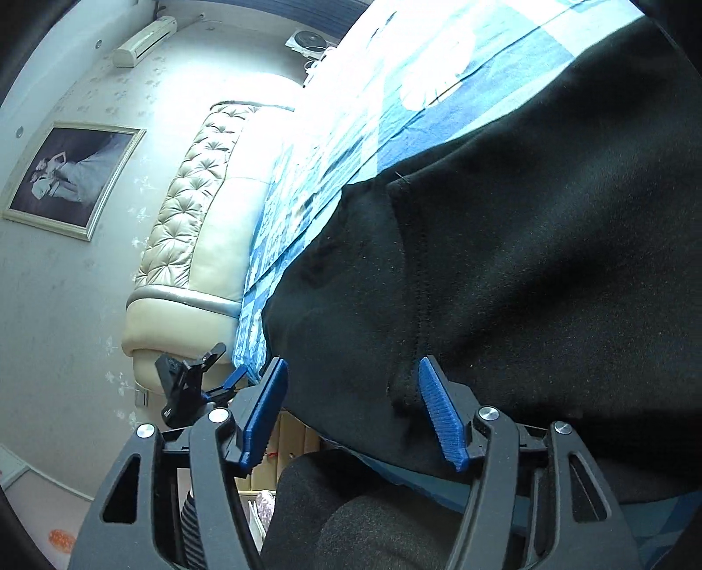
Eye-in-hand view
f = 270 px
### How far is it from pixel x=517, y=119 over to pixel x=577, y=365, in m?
About 0.108 m

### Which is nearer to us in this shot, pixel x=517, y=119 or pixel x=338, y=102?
Pixel x=517, y=119

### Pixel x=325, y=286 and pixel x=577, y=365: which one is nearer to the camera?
Pixel x=577, y=365

